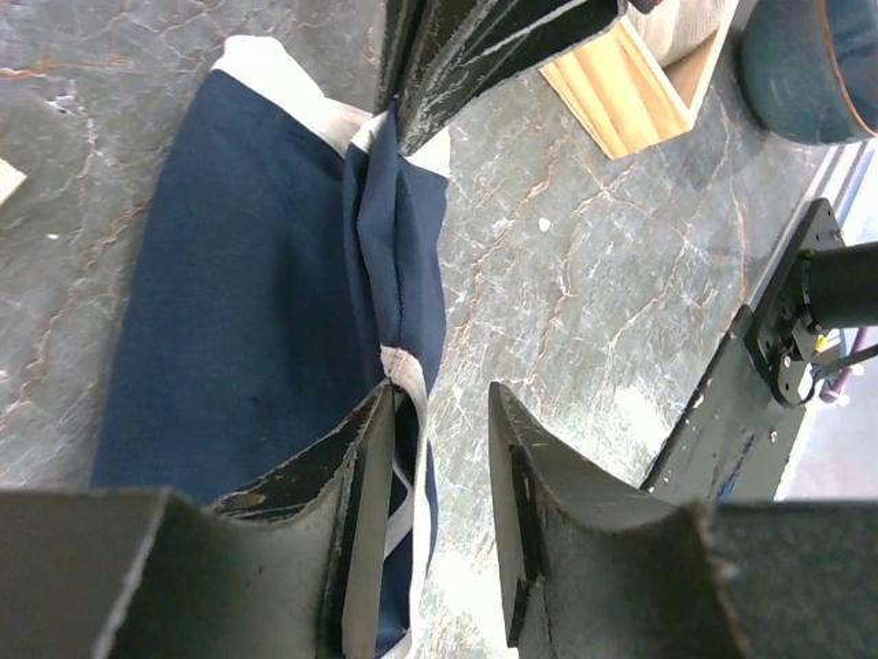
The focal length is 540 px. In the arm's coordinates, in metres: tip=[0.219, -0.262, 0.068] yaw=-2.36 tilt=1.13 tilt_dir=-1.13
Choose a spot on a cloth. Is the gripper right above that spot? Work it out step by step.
Cloth: at (288, 284)
Where the gripper would land: (433, 399)
Gap right in the picture ~ -0.027 m
Gap up in the picture ~ 0.039 m
Picture right, in the arm's axes = (cos(yaw), sin(yaw)) = (cos(-2.36), sin(-2.36)) = (-0.710, -0.704)
Picture up, in the arm's axes = (-sin(yaw), cos(yaw)) = (0.704, -0.710)
Move = gap right * picture right + gap up * picture up = -0.027 * (-0.710, -0.704) + 0.039 * (0.704, -0.710) = (0.047, -0.009) m
Goal = tip + move = (0.219, -0.262) + (0.047, -0.009) = (0.266, -0.271) m
Length of the move = sqrt(0.047**2 + (-0.009)**2) = 0.048 m
Lined up (within 0.02 m)? 0.048 >= 0.02, so no
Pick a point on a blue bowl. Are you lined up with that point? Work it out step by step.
Blue bowl: at (810, 51)
Where the gripper would land: (433, 399)
Gap right in the picture ~ 0.293 m
Gap up in the picture ~ 0.226 m
Picture right, in the arm's axes = (cos(yaw), sin(yaw)) = (cos(-2.36), sin(-2.36)) = (-0.710, -0.704)
Picture up, in the arm's axes = (-sin(yaw), cos(yaw)) = (0.704, -0.710)
Move = gap right * picture right + gap up * picture up = 0.293 * (-0.710, -0.704) + 0.226 * (0.704, -0.710) = (-0.049, -0.367) m
Goal = tip + move = (0.219, -0.262) + (-0.049, -0.367) = (0.170, -0.629) m
Length of the move = sqrt((-0.049)**2 + (-0.367)**2) = 0.370 m
Lined up (within 0.02 m)? 0.370 >= 0.02, so no
